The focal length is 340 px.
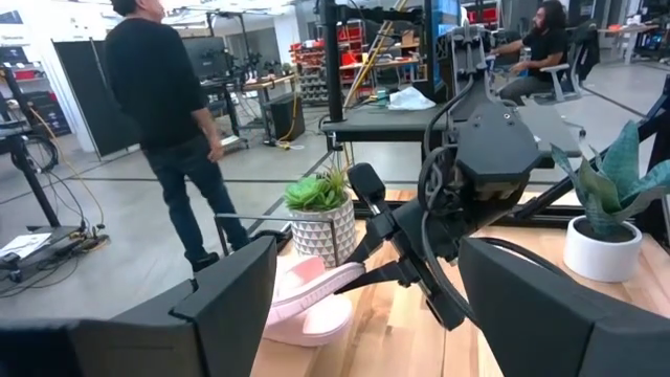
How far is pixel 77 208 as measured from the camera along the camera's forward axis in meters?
3.10

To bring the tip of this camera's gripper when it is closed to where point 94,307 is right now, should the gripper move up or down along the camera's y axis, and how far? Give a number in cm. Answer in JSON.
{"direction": "down", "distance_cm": 66.1}

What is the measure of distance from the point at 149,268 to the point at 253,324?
2548 millimetres

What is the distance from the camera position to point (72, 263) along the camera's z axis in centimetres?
246.4

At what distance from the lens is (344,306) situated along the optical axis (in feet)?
1.56

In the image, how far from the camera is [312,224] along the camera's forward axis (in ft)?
2.06

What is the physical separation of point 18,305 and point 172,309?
2921mm

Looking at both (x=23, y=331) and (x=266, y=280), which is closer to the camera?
(x=23, y=331)

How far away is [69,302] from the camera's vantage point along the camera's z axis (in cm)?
205.1

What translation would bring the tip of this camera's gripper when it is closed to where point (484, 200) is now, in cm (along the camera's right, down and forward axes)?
(12.3, -1.1, 19.7)

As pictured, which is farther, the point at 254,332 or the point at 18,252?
the point at 18,252

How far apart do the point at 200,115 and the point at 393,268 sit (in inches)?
65.52

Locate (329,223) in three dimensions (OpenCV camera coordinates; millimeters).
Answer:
(-16, 58, 627)

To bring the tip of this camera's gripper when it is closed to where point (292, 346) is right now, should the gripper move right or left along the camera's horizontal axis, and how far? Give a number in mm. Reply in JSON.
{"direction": "left", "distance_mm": 69}

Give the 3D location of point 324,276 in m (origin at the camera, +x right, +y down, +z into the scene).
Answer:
(-0.014, 0.089, 0.354)

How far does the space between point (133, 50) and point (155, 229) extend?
1.63 metres

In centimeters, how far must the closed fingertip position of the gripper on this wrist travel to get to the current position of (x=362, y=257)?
23.9

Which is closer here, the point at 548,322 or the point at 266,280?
the point at 548,322

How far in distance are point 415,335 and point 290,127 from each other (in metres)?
4.20

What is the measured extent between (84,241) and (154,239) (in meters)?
0.54

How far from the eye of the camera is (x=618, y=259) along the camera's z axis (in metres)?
0.52

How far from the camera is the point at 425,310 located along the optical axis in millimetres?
509

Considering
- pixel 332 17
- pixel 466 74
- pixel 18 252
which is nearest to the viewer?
pixel 466 74

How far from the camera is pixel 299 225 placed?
0.65m

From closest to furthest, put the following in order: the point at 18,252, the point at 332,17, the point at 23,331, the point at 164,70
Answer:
the point at 23,331 → the point at 332,17 → the point at 164,70 → the point at 18,252

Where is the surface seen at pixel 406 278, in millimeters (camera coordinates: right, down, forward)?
(65, 81, 319)

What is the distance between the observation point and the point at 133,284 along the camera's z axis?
2123mm
